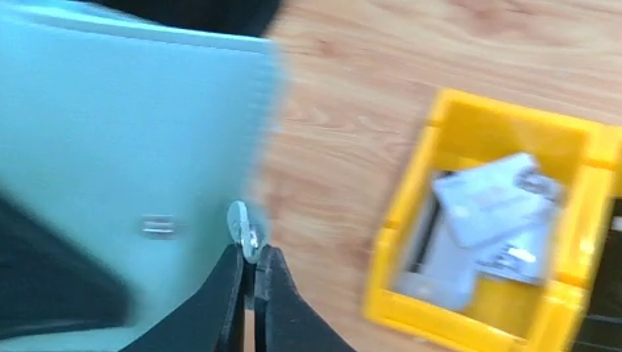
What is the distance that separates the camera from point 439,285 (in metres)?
0.424

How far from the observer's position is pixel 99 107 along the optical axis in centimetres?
12.8

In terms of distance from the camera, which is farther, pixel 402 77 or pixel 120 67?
pixel 402 77

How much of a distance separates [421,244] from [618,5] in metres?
0.317

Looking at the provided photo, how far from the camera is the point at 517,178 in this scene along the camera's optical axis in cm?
44.6

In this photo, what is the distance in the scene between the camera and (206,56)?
0.132 metres

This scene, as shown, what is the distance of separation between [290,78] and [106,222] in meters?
0.447

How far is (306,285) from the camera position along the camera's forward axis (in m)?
0.465

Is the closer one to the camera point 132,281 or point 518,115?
point 132,281

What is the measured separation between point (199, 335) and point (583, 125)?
1.285 feet

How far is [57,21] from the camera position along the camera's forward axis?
117 mm

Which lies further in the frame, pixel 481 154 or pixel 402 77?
pixel 402 77

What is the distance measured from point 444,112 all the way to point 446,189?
0.190 ft

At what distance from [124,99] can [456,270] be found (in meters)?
0.341

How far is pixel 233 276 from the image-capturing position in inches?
4.68

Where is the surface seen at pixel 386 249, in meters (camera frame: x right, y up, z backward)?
(0.051, -0.051, -0.390)

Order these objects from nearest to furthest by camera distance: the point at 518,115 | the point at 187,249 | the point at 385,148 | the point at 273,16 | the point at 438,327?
the point at 187,249 → the point at 438,327 → the point at 518,115 → the point at 385,148 → the point at 273,16

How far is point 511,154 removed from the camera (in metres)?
0.469

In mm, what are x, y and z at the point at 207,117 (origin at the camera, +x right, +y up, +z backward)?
(-25, 14, -138)

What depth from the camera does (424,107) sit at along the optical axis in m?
0.534

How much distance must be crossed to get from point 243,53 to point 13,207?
68 millimetres

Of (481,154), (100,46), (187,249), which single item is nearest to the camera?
(100,46)

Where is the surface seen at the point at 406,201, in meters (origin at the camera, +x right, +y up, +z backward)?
(0.067, -0.018, -0.404)
